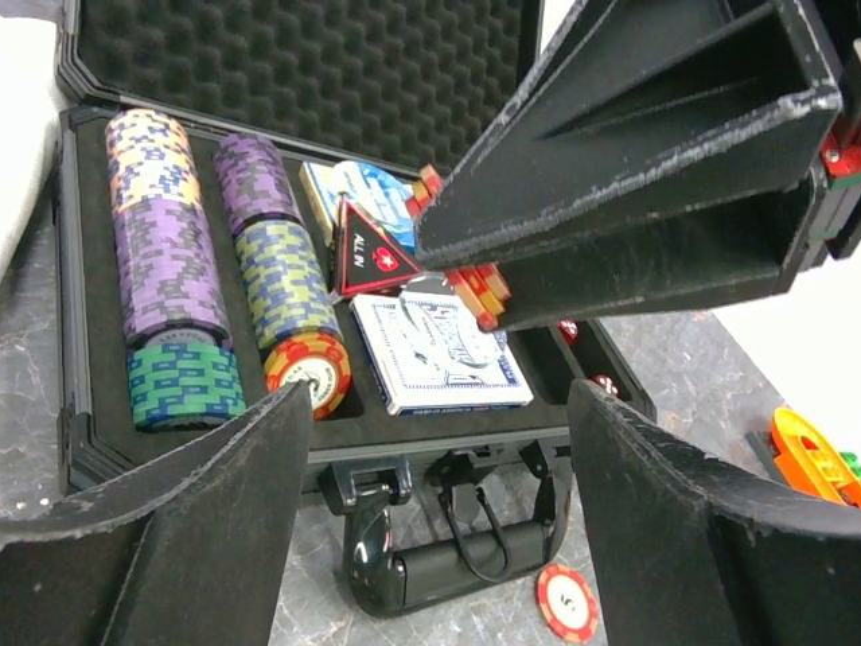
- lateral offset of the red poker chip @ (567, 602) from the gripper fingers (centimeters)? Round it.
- Roughly 7 cm to the right.
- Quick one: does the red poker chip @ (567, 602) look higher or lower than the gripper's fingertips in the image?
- In the image, the red poker chip @ (567, 602) appears lower than the gripper's fingertips.
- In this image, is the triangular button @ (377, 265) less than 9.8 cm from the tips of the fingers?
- No
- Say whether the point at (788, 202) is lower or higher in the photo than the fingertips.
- The point at (788, 202) is higher in the photo.
